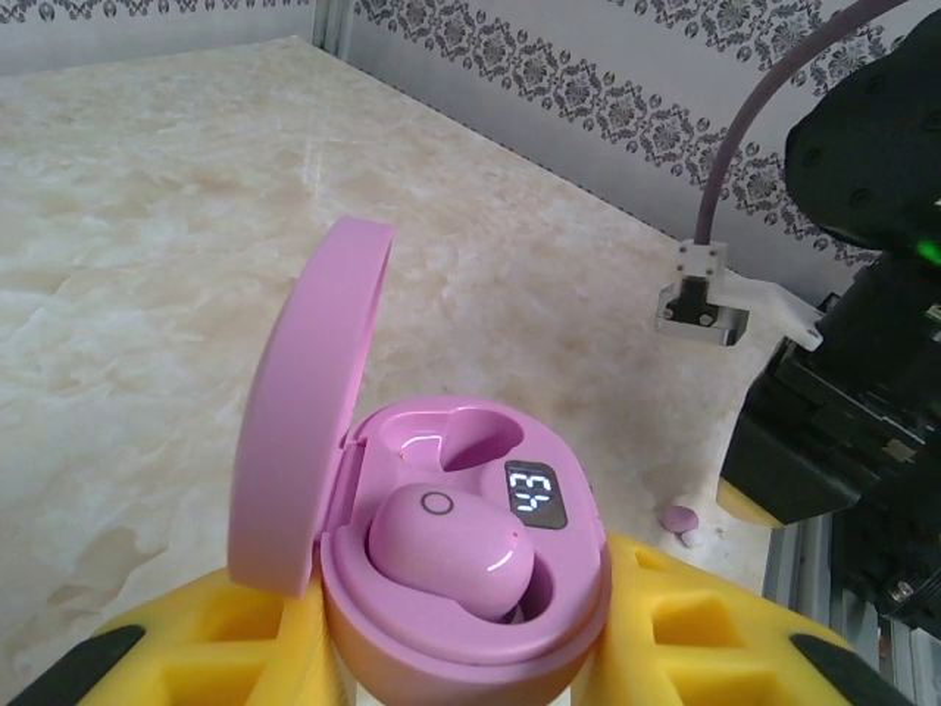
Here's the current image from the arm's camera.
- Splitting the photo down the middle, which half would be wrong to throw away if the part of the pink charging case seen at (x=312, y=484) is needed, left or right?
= left
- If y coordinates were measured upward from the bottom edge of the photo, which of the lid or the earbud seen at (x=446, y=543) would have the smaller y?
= the earbud
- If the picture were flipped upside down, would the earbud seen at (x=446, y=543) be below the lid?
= no
